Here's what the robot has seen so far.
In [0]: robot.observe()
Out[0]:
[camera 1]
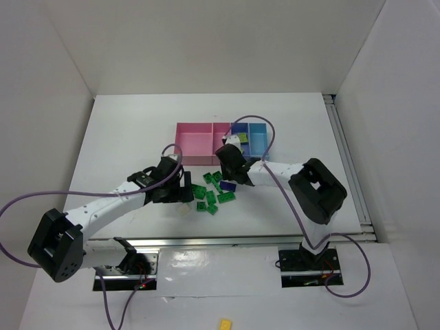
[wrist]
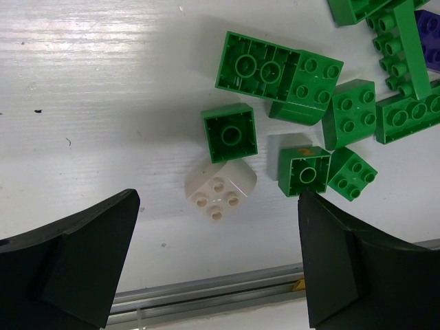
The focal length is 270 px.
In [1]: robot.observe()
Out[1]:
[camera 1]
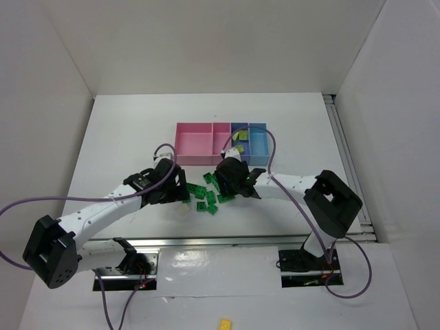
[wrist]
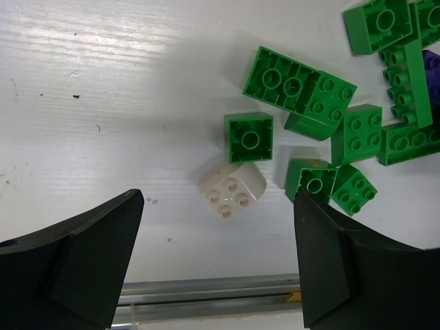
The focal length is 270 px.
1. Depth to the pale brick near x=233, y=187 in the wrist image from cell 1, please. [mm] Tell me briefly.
I'd say 202 mm.
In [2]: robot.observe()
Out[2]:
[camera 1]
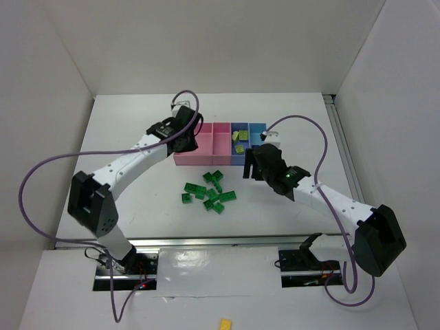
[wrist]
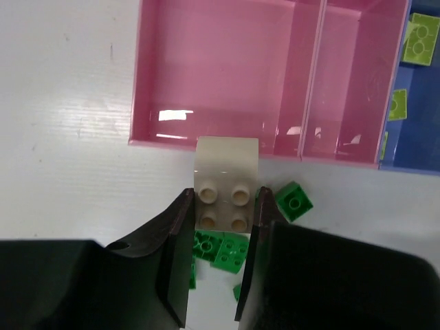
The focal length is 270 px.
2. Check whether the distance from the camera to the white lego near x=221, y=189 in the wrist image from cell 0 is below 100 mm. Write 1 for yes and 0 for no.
0
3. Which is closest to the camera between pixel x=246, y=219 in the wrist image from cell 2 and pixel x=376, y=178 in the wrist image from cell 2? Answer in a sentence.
Pixel x=246, y=219 in the wrist image from cell 2 is the nearer one.
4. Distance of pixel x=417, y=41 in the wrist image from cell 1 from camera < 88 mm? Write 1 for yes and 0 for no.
0
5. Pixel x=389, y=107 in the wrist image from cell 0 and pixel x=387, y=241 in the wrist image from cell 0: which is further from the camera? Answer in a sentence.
Pixel x=389, y=107 in the wrist image from cell 0 is further away.
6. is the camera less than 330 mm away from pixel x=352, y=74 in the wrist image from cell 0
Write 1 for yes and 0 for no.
1
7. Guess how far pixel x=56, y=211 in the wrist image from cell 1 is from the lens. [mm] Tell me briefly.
About 207 mm.
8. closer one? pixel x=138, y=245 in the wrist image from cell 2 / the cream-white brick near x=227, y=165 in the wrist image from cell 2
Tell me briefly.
pixel x=138, y=245 in the wrist image from cell 2
